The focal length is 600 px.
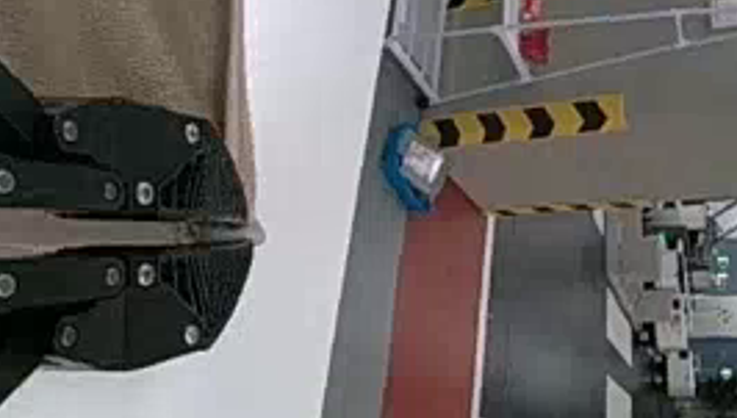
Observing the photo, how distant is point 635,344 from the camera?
805.5 centimetres

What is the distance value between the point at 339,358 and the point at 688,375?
32.307ft

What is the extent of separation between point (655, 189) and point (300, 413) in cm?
242.4

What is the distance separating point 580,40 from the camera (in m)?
2.192

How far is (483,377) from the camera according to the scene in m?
2.962

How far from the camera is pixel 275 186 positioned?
406mm

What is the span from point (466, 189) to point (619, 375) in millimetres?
5011

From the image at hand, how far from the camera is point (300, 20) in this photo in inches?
17.35

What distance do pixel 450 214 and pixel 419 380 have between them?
2.488ft

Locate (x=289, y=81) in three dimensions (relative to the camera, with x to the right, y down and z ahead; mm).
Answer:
(-52, -87, 425)

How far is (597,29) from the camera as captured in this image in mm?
2178

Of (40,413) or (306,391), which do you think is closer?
(40,413)

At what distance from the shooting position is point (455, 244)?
274.6cm

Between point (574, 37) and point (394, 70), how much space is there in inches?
27.23

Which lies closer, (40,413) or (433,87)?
(40,413)

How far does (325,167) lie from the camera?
454 mm

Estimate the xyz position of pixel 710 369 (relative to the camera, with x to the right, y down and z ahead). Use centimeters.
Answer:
(773.7, 364.3, 1254.8)

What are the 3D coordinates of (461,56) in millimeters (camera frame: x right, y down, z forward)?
(381, -615, 2425)

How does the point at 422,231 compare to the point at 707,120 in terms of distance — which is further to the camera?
the point at 422,231

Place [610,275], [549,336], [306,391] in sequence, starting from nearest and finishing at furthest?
[306,391] → [549,336] → [610,275]

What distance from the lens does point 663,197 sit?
2486mm

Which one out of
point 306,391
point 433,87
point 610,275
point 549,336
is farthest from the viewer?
point 610,275

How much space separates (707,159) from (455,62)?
105.6 cm
